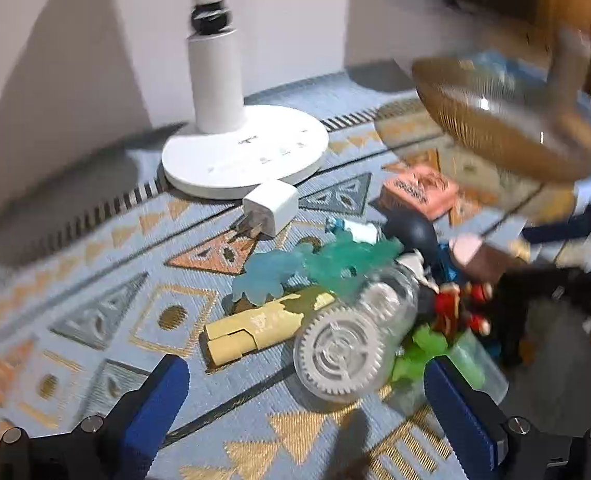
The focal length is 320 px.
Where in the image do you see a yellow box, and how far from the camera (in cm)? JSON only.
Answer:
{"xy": [251, 332], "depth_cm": 15.8}

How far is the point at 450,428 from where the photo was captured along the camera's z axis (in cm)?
7.7

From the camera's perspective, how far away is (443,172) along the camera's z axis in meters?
0.276

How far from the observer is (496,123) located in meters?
0.210

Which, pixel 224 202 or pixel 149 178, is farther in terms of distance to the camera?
pixel 149 178

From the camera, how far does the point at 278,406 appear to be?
14.0cm

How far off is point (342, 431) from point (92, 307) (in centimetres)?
17.4

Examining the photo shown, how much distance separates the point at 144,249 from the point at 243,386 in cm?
12.7

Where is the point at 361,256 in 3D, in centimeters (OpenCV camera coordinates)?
(3.3, 0.8, 15.5)

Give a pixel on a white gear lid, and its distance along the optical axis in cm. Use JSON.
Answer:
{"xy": [341, 355], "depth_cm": 13.6}

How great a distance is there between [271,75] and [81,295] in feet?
1.058

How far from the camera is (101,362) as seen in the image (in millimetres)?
153

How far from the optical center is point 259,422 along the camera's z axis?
0.134 m

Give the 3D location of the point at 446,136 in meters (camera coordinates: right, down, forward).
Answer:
(0.173, -0.125, 0.329)

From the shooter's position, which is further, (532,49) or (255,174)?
(532,49)

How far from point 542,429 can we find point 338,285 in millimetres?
148

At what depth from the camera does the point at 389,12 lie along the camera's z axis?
0.372 m

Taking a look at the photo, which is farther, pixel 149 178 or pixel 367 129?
pixel 367 129

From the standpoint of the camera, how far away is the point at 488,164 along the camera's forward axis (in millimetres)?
293
